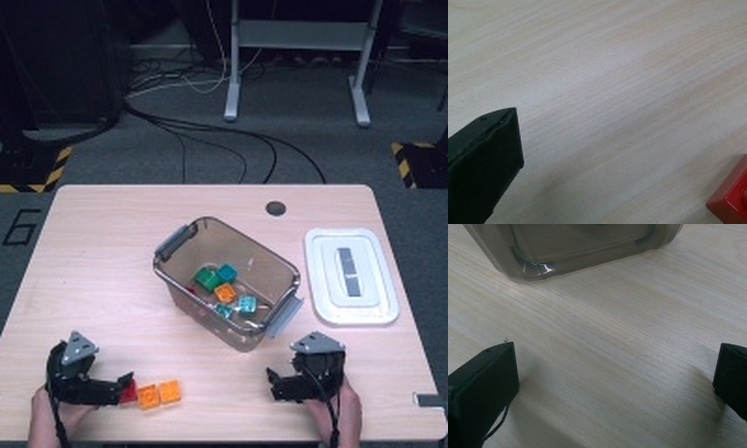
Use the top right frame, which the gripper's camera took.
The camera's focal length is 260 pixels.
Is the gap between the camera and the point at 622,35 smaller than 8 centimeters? no
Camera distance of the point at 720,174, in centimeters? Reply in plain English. Roughly 11.1 centimeters from the viewpoint.
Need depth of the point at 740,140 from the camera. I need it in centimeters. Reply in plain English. Its depth is about 11.7 centimeters.
